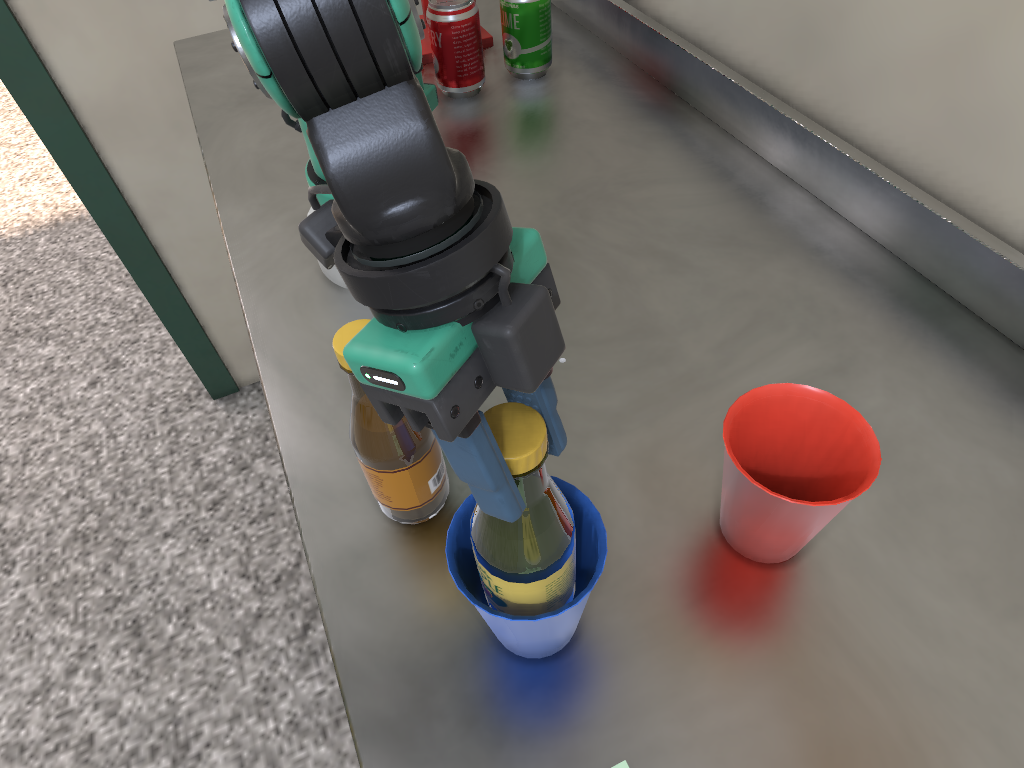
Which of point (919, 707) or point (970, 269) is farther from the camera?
point (970, 269)

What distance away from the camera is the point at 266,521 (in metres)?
1.498

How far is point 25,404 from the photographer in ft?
5.856

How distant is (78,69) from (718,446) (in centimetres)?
125.6

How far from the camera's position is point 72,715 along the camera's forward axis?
1255 millimetres

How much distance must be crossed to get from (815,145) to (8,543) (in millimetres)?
1788

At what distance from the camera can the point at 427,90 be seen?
716 mm

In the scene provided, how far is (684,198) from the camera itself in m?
0.706

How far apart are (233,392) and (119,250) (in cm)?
49.2

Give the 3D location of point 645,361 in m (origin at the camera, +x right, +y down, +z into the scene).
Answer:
(0.113, -0.019, 0.561)

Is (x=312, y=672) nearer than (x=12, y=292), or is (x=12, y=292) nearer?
(x=312, y=672)

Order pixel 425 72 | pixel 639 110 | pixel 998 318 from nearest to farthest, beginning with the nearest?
pixel 998 318, pixel 639 110, pixel 425 72

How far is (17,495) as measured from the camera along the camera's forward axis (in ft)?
5.227

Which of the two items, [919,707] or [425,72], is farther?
[425,72]

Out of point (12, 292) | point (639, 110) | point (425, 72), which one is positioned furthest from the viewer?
point (12, 292)

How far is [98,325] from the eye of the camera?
197.2 cm

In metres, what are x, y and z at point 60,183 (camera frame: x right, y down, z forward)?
(-1.719, -0.763, 2.514)

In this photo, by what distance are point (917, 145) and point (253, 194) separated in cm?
68.6

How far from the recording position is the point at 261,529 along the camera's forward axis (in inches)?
58.48

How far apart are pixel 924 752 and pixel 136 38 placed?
1.422 m

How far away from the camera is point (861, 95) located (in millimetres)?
619

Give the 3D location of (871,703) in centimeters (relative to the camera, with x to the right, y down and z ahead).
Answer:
(20.7, 18.4, 38.1)

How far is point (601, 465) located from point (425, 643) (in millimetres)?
178
